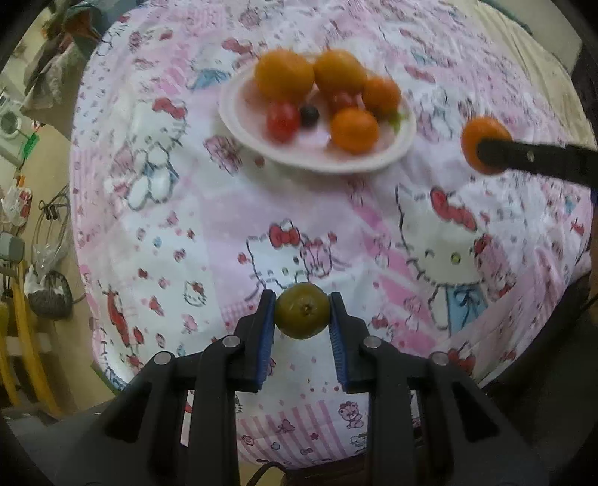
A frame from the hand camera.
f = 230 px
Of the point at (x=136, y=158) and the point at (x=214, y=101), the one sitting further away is the point at (x=214, y=101).
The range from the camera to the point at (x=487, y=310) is 14.7 centimeters.
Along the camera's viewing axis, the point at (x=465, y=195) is 19.2 centimeters out.
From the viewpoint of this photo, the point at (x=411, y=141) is 17.9 centimeters away.
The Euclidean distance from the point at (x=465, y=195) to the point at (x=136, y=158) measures 32.7 centimeters.
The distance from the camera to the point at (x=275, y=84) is 18.2 centimeters.
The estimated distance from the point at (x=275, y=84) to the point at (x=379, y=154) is 11.8 centimeters.
